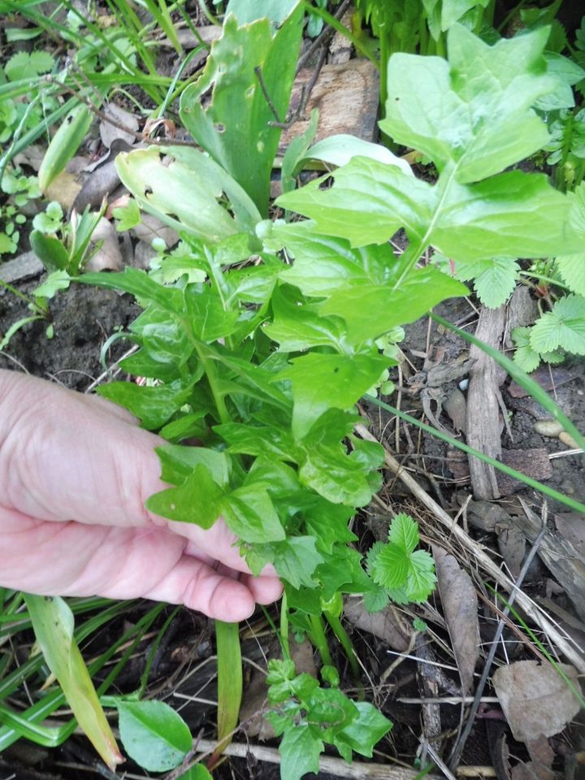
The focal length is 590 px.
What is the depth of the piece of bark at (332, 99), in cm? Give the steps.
Endpoints: (289, 105), (378, 105)
Actual size ≈ 7.5 cm
Size in pixels = 378 - 289 = 89 px
Distance from the camera = focal length * actual size / size in pixels = 590 * 7.5 / 89 = 49.7 cm
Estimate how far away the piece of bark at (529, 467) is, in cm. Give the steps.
Endpoints: (496, 472), (552, 472)
Actual size ≈ 3.5 cm
Size in pixels = 552 - 496 = 56 px
Distance from the camera = focal length * actual size / size in pixels = 590 * 3.5 / 56 = 36.9 cm
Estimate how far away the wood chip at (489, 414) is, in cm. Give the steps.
Endpoints: (488, 308), (482, 500)
Actual size ≈ 12.5 cm
Size in pixels = sqrt((488 - 482)^2 + (500 - 308)^2) = 192 px
Distance from the camera = focal length * actual size / size in pixels = 590 * 12.5 / 192 = 38.4 cm
